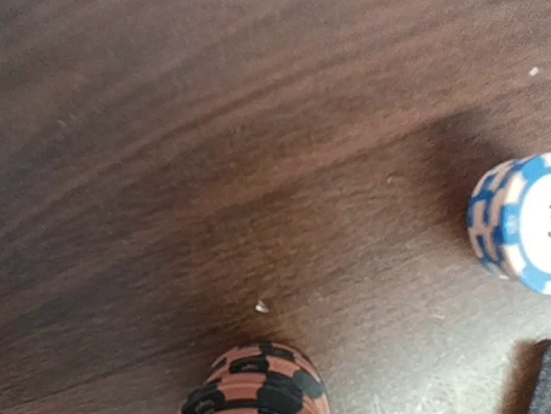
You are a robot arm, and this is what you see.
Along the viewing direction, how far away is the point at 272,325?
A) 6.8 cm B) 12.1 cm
B)

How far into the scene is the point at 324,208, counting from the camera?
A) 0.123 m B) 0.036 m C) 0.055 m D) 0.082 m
A)

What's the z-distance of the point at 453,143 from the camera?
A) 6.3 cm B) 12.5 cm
B)

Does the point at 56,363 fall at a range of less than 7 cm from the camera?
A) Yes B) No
B)

